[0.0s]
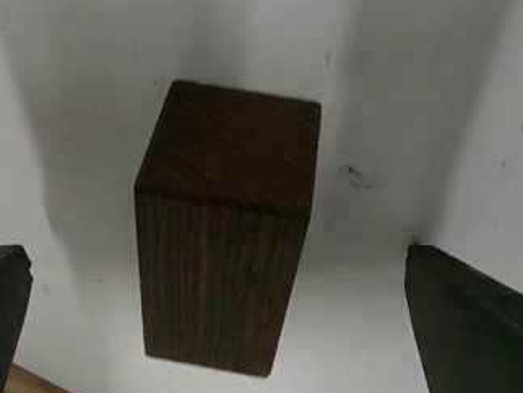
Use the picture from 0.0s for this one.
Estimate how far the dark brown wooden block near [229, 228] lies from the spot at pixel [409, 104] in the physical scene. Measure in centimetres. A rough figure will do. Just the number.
4
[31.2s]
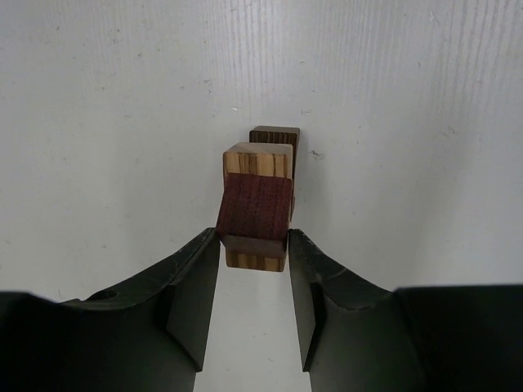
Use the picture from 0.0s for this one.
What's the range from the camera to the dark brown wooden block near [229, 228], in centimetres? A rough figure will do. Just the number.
11
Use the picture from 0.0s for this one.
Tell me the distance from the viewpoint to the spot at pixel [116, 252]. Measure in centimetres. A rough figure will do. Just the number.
17
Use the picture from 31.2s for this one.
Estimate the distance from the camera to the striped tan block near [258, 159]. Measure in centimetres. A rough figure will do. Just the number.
14
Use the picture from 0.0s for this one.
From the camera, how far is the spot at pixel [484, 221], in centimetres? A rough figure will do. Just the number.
14
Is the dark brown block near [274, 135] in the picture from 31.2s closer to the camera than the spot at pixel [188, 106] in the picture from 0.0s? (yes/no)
no
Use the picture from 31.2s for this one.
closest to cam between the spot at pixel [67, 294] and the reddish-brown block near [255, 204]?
reddish-brown block near [255, 204]
